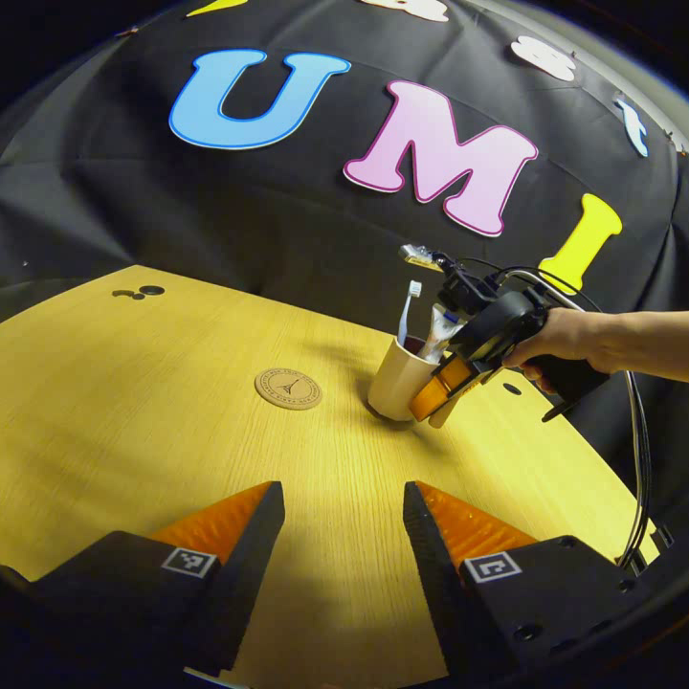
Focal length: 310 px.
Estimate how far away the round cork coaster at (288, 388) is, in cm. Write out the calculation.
True span: about 9.2 cm
Edge pixels: (254, 377), (320, 399)
Span in pixels = sqrt((320 - 254)^2 + (399 - 377)^2) = 70 px
Distance from the camera = focal length * true span / span in pixels = 310 * 9.2 / 70 = 40.7 cm
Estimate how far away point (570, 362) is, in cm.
23.2
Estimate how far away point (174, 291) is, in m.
0.520
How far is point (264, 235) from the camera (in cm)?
55.0
